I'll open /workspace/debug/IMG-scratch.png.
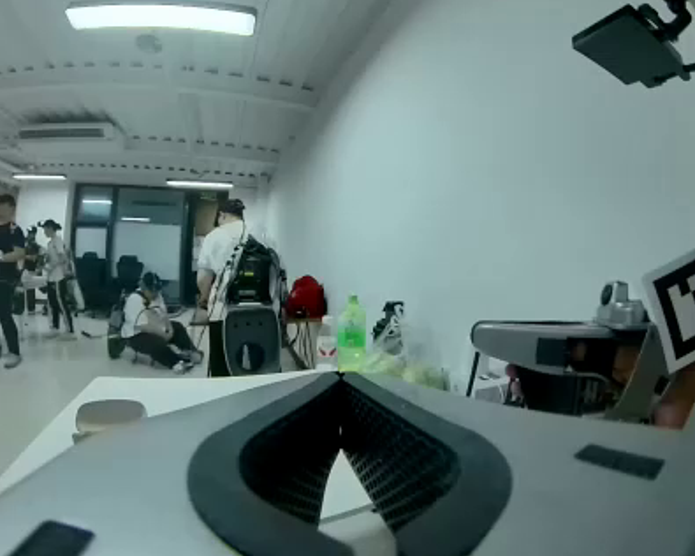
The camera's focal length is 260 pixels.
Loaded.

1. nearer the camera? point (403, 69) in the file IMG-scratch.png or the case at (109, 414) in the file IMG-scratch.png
case at (109, 414) in the file IMG-scratch.png
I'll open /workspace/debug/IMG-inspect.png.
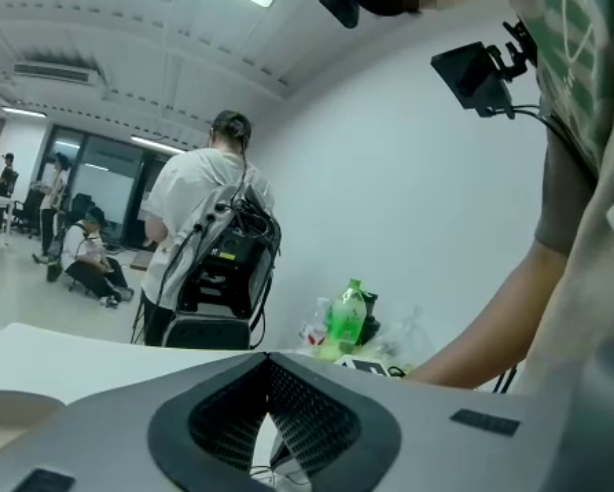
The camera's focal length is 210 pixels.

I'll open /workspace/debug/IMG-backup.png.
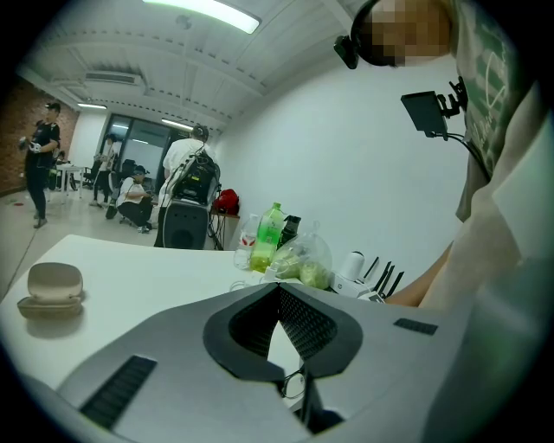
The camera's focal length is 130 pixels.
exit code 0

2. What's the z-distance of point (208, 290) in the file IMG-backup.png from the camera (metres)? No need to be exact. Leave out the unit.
0.3
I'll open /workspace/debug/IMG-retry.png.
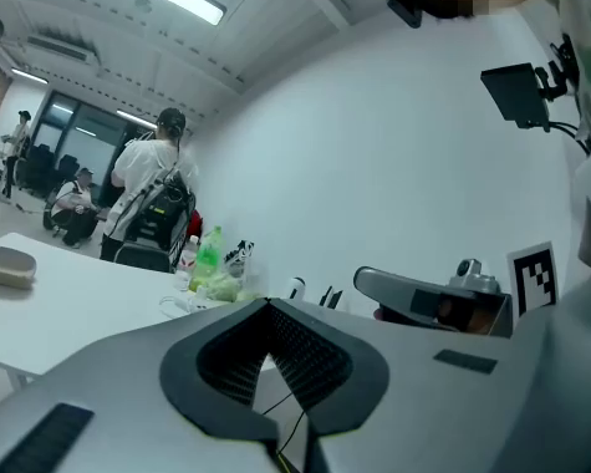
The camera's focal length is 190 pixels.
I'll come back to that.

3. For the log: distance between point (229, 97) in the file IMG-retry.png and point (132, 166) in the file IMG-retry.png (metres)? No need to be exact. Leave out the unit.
2.4
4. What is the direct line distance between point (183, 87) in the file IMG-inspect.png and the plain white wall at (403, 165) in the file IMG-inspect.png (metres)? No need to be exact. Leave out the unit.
2.9
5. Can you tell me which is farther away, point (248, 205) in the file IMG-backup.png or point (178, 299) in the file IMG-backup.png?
point (248, 205) in the file IMG-backup.png
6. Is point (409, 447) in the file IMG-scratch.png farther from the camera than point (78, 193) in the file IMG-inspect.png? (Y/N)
N.
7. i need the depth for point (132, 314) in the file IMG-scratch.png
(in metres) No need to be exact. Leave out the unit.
2.2
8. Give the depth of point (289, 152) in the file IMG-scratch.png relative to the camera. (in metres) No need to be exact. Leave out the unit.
3.3
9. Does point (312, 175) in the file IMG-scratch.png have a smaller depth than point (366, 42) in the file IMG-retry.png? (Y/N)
N.
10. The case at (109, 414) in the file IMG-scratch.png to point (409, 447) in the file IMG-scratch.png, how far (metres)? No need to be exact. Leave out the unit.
0.8
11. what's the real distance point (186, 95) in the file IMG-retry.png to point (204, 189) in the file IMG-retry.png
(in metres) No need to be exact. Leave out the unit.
2.1
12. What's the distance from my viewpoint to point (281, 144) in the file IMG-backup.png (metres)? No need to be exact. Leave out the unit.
1.2
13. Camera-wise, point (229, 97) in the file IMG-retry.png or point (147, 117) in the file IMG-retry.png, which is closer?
point (229, 97) in the file IMG-retry.png
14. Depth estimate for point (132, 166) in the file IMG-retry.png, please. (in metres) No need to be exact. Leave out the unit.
0.7
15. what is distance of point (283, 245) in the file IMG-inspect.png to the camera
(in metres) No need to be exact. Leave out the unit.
1.6
